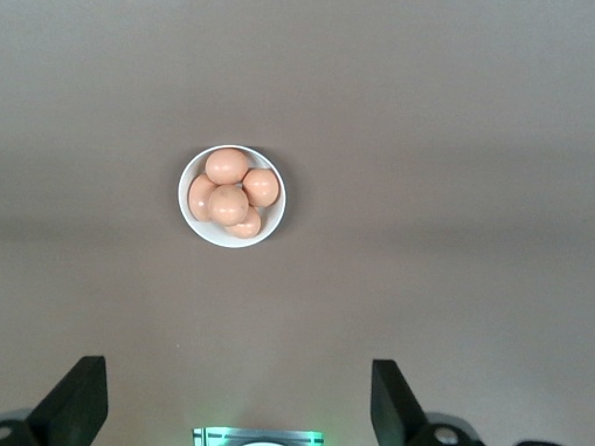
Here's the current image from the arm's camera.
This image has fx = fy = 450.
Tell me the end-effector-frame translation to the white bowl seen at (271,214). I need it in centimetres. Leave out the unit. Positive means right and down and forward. (+1.3, -0.7, +35.2)
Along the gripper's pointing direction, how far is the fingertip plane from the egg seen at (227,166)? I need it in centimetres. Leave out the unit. 32.7
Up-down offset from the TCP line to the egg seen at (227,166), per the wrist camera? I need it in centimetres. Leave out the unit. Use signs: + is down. -6.2
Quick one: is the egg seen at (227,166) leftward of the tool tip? yes
